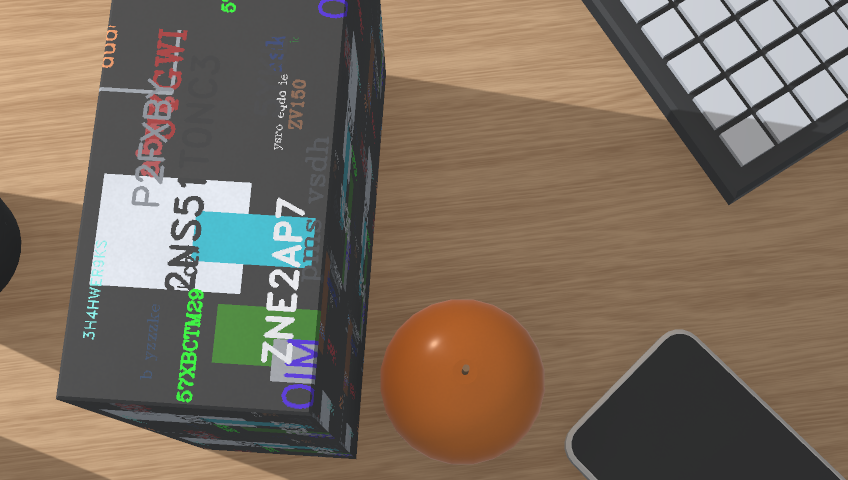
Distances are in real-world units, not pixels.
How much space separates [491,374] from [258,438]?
9.0cm

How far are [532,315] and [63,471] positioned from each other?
200 millimetres

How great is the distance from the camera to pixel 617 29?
19.40 inches

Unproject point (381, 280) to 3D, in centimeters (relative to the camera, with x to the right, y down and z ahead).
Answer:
(-1.8, 1.7, 48.0)

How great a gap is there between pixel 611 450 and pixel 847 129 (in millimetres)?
172

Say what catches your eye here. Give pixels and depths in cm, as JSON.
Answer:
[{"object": "box", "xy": [230, 224], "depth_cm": 28.3}]

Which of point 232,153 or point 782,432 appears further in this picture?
point 782,432

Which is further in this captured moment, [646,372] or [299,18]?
[646,372]

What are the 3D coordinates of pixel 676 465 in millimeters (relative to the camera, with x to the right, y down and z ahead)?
(100, 89, 454)

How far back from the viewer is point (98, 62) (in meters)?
0.503

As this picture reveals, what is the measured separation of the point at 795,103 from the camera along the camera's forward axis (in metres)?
0.481

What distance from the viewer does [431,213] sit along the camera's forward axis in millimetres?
487

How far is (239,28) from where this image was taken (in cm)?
29.5

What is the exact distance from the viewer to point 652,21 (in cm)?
49.0

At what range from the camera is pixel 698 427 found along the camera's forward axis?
0.458m

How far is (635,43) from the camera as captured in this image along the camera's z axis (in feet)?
1.609

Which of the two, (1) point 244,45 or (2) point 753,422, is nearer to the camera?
(1) point 244,45

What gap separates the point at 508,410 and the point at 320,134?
0.540ft
